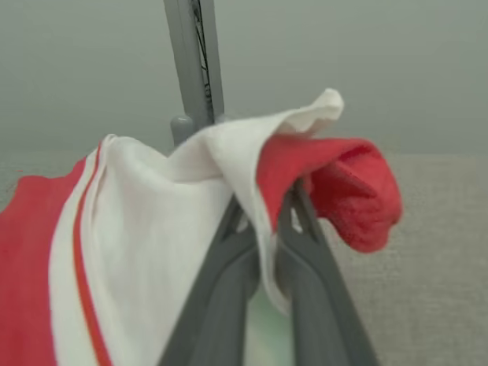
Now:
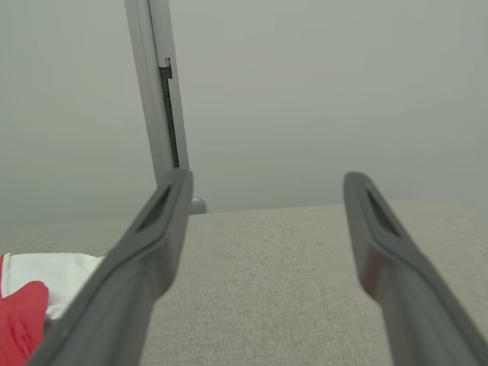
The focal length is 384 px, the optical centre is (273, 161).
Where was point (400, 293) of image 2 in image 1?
on the gripper
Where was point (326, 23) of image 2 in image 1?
out of view
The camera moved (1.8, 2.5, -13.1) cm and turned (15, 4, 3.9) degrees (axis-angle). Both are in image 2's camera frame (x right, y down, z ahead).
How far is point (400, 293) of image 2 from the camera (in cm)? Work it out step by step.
Same point in image 1: it moves with the camera, so can't triangulate
Depth ~ 7.2 cm
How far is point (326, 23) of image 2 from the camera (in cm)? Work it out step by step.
Same point in image 1: out of view, so can't triangulate
Depth ~ 61.3 cm
